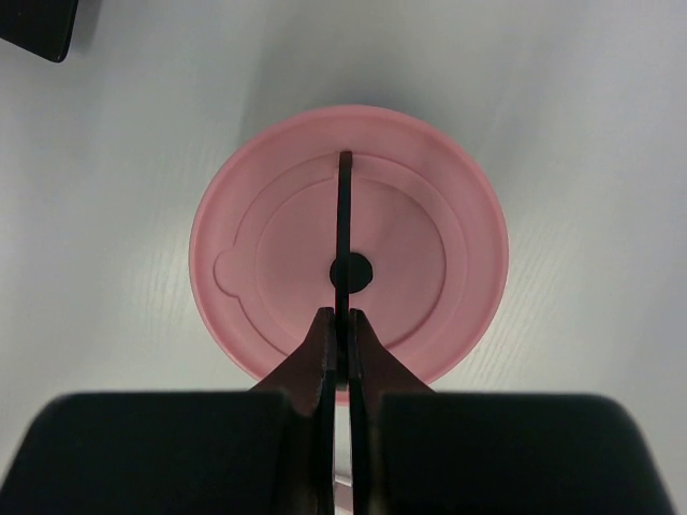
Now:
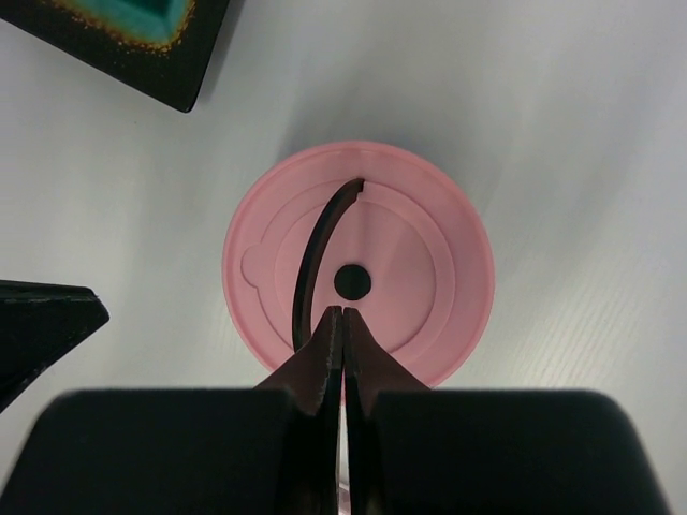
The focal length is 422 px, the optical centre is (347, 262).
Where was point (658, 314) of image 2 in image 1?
[575, 267]
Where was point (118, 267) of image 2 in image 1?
[1, 249]
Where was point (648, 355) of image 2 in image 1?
[566, 306]
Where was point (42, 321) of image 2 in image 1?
out of view
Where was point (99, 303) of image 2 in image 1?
out of view
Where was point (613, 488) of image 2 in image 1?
on the gripper
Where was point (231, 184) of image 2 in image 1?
[128, 148]
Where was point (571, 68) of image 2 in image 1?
[493, 15]
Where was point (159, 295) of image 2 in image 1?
[57, 278]
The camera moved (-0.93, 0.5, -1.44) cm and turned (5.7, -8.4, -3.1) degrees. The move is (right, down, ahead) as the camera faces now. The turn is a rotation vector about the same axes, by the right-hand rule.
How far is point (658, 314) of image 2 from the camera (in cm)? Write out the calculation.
Match in image 1: (575, 267)
Lens distortion: small
Without the rotation = (575, 267) rotated by (-5.7, 8.4, 3.1) degrees = (663, 327)
Disparity in y = 327 - 314 = 13 px
Pixels from centre = 327 - 262 = 65 px
Depth = (focal length · move down - pixels from centre · move ahead) / disparity = (422 · 0.5 - 65 · (-1.44)) / 13 = (211 - (-93.6)) / 13 = 304.6 / 13 = 23.4 cm
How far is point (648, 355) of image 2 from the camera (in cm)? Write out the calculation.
Match in image 1: (566, 306)
Lens distortion: small
Without the rotation = (566, 306) rotated by (-5.7, 8.4, 3.1) degrees = (652, 370)
Disparity in y = 370 - 355 = 15 px
Pixels from centre = 370 - 262 = 108 px
Depth = (focal length · move down - pixels from centre · move ahead) / disparity = (422 · 0.5 - 108 · (-1.44)) / 15 = (211 - (-155.52)) / 15 = 366.52 / 15 = 24.4 cm
